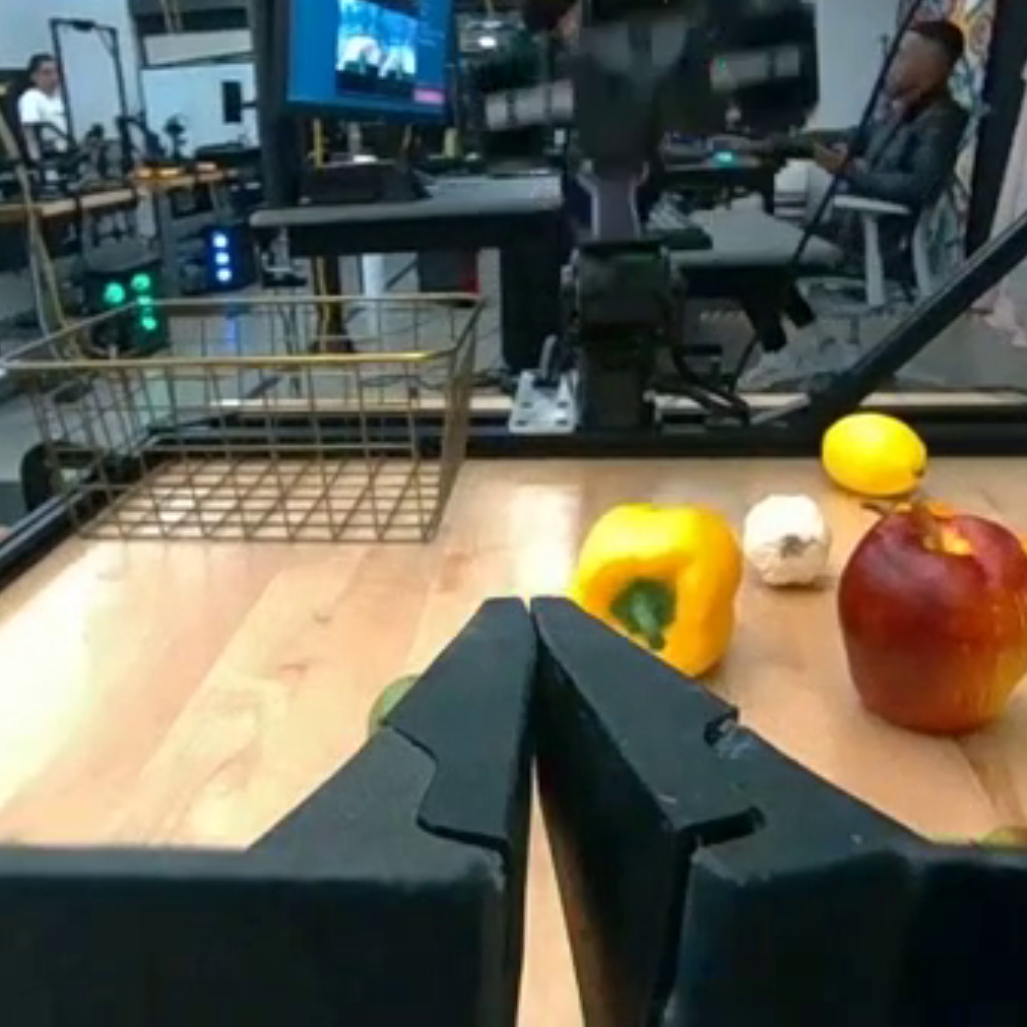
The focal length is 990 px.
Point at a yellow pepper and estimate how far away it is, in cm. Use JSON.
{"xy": [659, 571], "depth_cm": 42.5}
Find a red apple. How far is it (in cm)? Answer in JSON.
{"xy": [943, 601], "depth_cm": 36.6}
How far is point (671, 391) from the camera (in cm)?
77.1
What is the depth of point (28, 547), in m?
0.615
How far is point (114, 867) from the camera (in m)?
0.035
